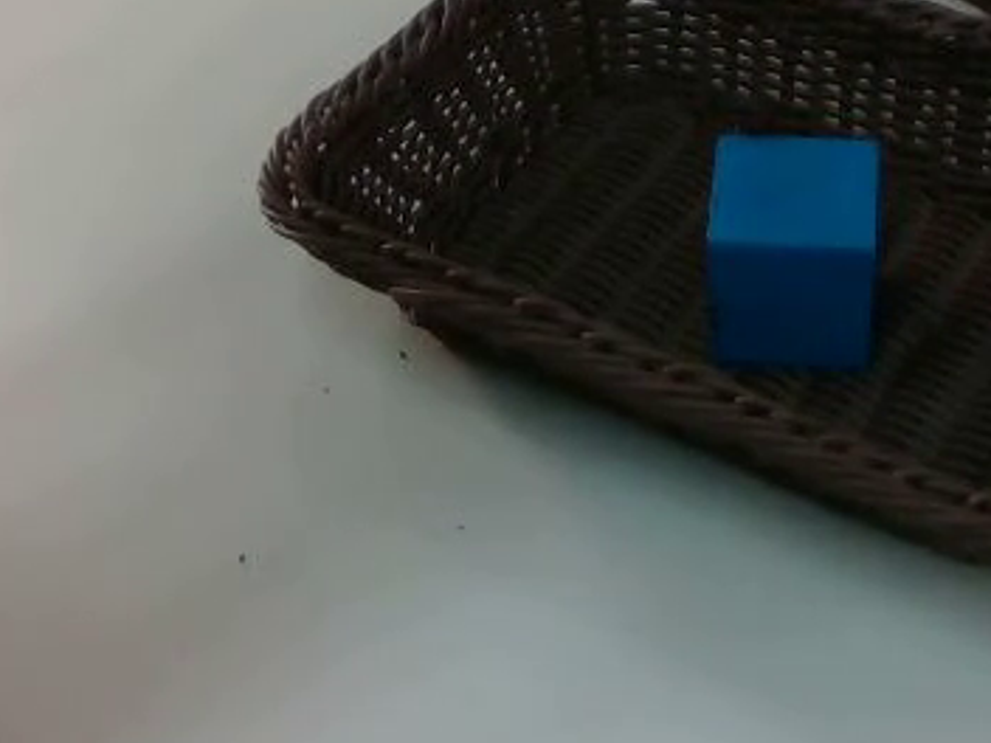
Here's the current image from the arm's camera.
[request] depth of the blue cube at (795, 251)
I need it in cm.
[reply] It's 49.0 centimetres away.
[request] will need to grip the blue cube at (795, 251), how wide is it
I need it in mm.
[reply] About 48 millimetres across.
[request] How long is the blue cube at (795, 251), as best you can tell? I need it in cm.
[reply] That's around 6.9 centimetres.
